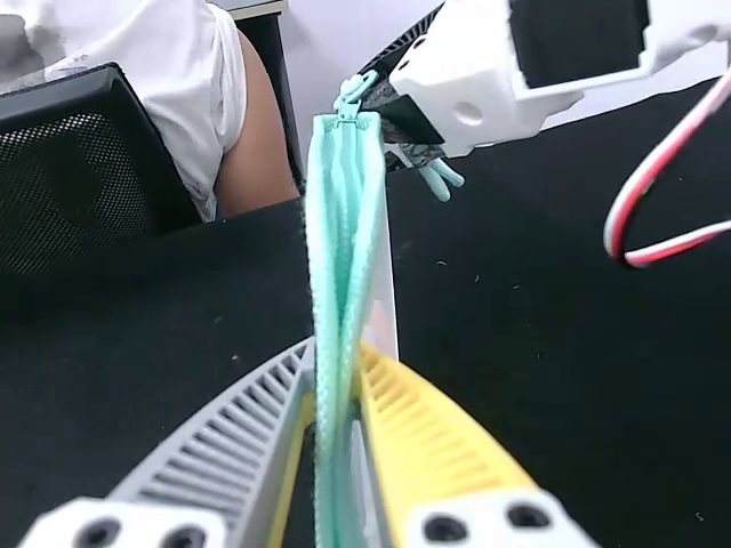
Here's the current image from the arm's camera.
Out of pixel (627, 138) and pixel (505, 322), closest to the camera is pixel (505, 322).
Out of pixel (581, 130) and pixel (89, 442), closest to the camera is pixel (89, 442).
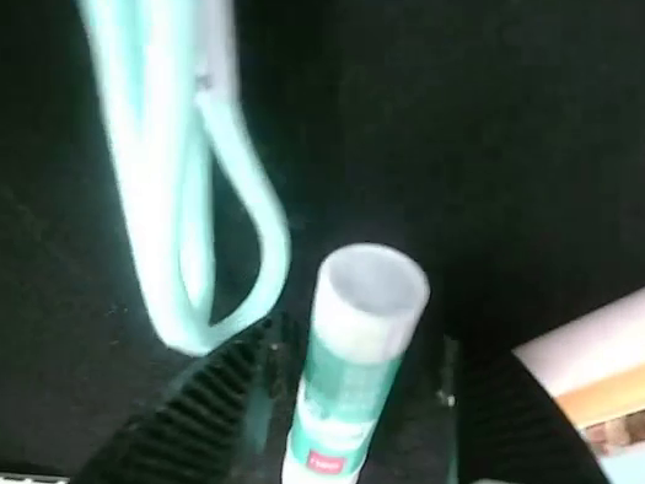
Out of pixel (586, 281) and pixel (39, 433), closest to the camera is pixel (586, 281).
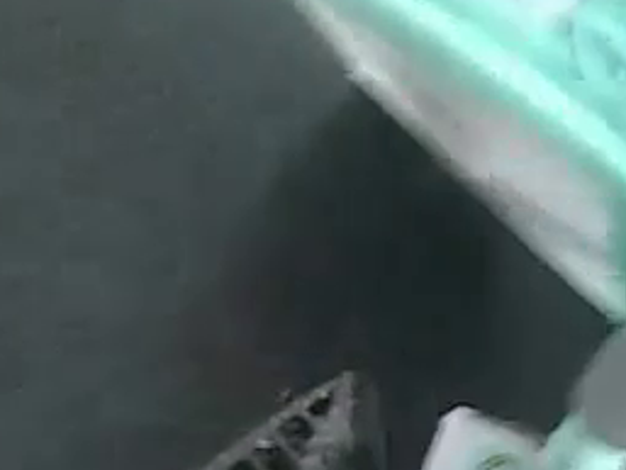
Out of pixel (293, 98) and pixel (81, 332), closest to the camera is pixel (81, 332).
